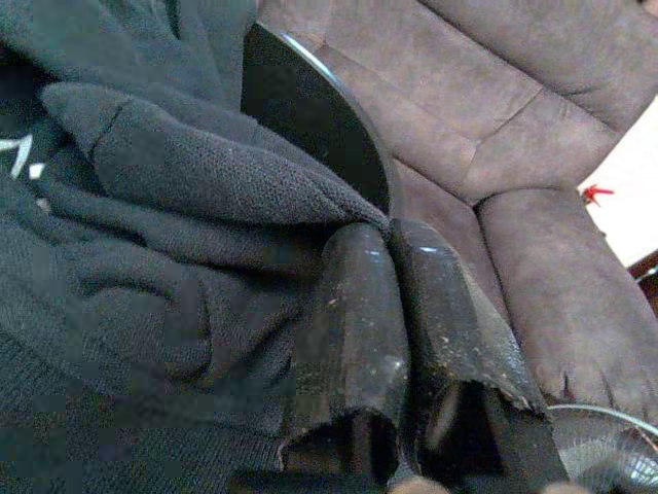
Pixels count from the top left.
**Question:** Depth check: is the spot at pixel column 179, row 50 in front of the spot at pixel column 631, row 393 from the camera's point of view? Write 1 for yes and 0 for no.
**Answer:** 1

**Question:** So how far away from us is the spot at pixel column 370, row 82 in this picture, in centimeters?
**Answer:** 90.1 cm

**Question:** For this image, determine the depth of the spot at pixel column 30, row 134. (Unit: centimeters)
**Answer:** 11.5 cm

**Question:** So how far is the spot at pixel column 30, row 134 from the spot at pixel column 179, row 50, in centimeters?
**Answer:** 8.5 cm

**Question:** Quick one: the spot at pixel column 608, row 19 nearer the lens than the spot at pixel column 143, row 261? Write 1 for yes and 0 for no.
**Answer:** 0

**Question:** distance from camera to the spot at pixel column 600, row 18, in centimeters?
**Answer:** 89.4 cm

